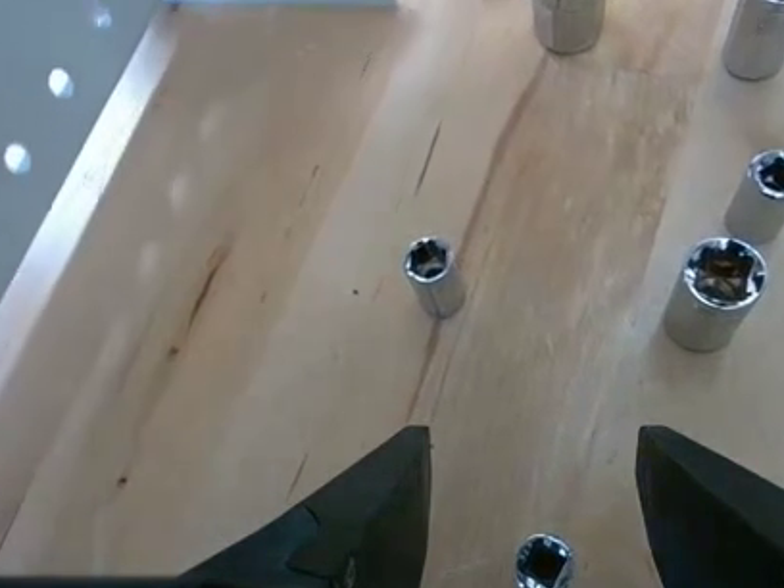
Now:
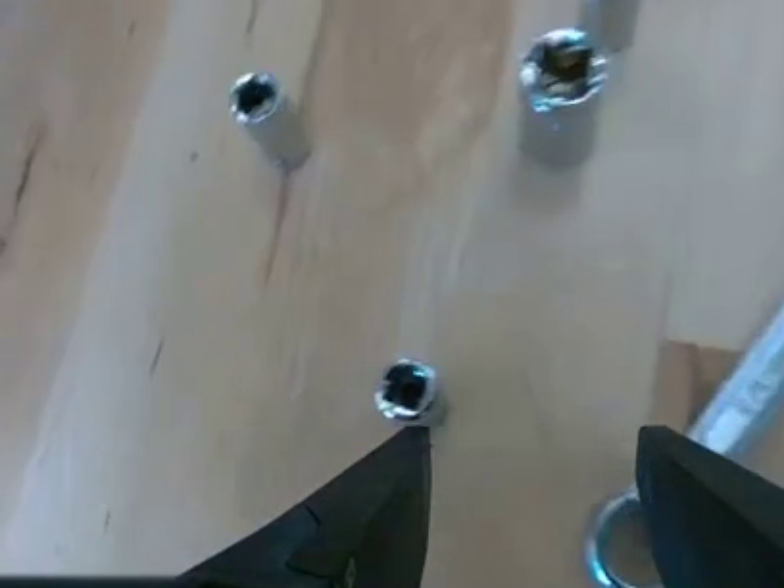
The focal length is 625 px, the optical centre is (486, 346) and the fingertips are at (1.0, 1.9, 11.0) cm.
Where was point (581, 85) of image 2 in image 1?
[736, 286]
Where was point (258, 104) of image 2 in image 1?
[426, 262]
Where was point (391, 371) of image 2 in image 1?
[528, 544]
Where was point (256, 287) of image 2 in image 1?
[399, 417]
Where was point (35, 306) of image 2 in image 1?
[194, 411]
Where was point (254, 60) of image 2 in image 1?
[420, 213]
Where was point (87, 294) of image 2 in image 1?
[242, 407]
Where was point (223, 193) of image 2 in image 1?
[377, 330]
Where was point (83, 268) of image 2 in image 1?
[242, 381]
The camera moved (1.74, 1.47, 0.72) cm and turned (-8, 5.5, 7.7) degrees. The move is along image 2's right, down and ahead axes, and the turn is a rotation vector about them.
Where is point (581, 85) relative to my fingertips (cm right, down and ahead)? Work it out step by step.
Match in image 1: (736, 286)
Lens distortion: small
Corrected for the turn = (736, 286) rotated by (8, -5.5, -7.7) degrees = (659, 171)
Parallax in y = 171 − 85 = 86 px
Pixels from centre = 171 − 346 = -175 px
Depth = (focal length × move down − pixels from centre × move ahead) ÷ parallax = (625 × 1.47 − (-175) × 0.72) ÷ 86 = (918.75 − (-126)) ÷ 86 = 1044.75 ÷ 86 = 12.1 cm
Right of the camera = (x − centre x) × depth ÷ focal length = (581 − 486) × 12.1 ÷ 625 = 1.8 cm
Down from the camera = (y − centre y) × depth ÷ focal length = (85 − 346) × 12.1 ÷ 625 = -5.1 cm
Offset = (right, down, depth) − fingertips = (1.8, -5.1, 12.1) − (1.0, 1.9, 11.0) = (0.8, -7.0, 1.1) cm
Between the fingers? no
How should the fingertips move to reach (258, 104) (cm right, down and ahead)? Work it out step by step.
Match in image 1: (426, 262)
Lens distortion: small
Corrected for the turn = (426, 262) rotated by (8, -5.5, -7.7) degrees = (345, 183)
Parallax in x = 345 − 258 = 87 px
Pixels from centre = 345 − 486 = -141 px
Depth = (focal length × move right − pixels from centre × move ahead) ÷ parallax = (625 × 1.74 − (-141) × 0.72) ÷ 87 = (1087.5 − (-101.52)) ÷ 87 = 1189.02 ÷ 87 = 13.7 cm
Right of the camera = (x − centre x) × depth ÷ focal length = (258 − 486) × 13.7 ÷ 625 = -5.0 cm
Down from the camera = (y − centre y) × depth ÷ focal length = (104 − 346) × 13.7 ÷ 625 = -5.3 cm
Offset = (right, down, depth) − fingertips = (-5.0, -5.3, 13.7) − (1.0, 1.9, 11.0) = (-6.0, -7.2, 2.7) cm
Between the fingers? no
